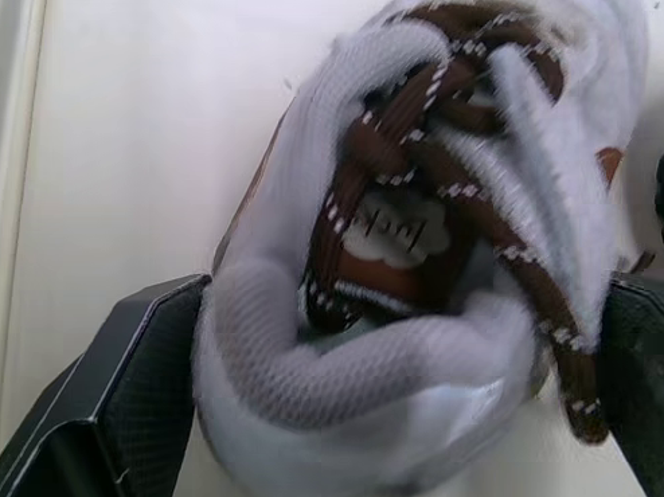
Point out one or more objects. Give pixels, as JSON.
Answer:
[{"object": "small white shoe", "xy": [429, 310]}]

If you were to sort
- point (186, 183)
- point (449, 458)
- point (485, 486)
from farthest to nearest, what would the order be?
point (186, 183)
point (485, 486)
point (449, 458)

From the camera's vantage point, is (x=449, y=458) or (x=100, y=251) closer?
(x=449, y=458)

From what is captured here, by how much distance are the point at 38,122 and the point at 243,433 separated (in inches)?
4.57

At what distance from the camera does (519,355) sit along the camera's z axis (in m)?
0.073

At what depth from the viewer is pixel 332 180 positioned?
84 millimetres

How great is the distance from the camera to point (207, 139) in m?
0.143

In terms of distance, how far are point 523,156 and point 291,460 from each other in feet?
0.180

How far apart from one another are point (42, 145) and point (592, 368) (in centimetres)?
13.8

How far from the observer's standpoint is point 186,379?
0.270 ft

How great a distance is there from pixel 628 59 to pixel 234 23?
113 millimetres

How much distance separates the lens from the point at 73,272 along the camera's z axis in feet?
0.397

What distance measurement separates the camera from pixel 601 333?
83mm

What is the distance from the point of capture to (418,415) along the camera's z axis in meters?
0.064

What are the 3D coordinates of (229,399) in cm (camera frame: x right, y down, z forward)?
(-1.4, 2.0, 7.0)

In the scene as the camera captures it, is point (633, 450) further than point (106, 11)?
No

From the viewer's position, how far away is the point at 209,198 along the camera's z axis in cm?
13.4

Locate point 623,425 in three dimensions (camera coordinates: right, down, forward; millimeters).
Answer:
(44, 27, 79)
